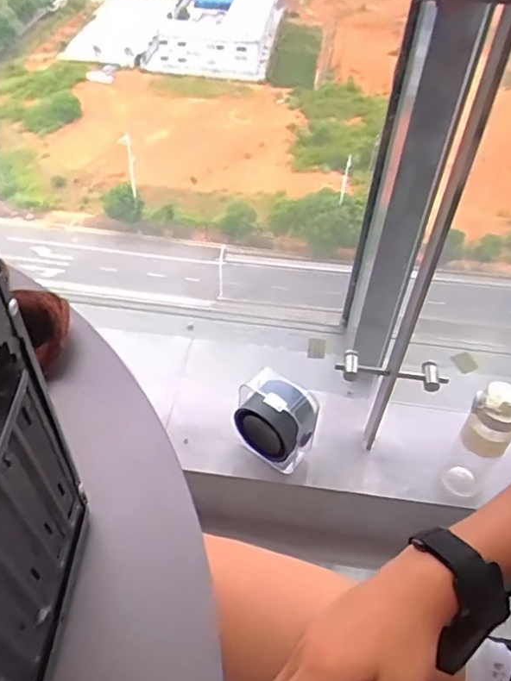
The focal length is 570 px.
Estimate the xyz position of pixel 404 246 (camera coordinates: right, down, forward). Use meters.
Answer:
(0.365, -0.231, 1.388)

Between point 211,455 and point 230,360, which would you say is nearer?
point 211,455

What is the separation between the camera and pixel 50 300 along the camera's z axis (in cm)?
37.6

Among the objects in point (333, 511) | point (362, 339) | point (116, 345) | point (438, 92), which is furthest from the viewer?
point (362, 339)

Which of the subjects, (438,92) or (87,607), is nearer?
(87,607)

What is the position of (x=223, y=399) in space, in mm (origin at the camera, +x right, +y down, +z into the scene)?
(-64, 116, 1112)

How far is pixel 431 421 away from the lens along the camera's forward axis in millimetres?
1004

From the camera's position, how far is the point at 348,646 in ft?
1.150

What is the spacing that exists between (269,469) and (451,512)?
1.040 feet

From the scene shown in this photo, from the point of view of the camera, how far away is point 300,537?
1.060 meters

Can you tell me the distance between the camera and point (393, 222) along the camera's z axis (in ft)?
4.284

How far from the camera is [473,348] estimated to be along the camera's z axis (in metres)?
1.193

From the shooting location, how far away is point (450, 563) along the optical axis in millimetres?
378

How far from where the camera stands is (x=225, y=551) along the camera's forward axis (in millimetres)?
511

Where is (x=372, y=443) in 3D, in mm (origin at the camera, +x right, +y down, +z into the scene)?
(208, 184, 1007)

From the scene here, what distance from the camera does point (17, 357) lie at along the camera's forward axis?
8.42 inches

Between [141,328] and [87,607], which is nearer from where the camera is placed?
[87,607]

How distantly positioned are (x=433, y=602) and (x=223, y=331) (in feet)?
3.010

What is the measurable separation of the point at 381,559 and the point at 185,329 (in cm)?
60.2

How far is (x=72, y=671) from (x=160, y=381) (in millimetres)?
819

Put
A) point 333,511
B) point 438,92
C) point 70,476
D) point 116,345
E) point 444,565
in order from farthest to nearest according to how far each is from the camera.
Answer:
1. point 116,345
2. point 333,511
3. point 438,92
4. point 444,565
5. point 70,476

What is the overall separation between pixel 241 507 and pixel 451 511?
0.366 meters

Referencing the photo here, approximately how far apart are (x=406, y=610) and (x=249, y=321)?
950mm
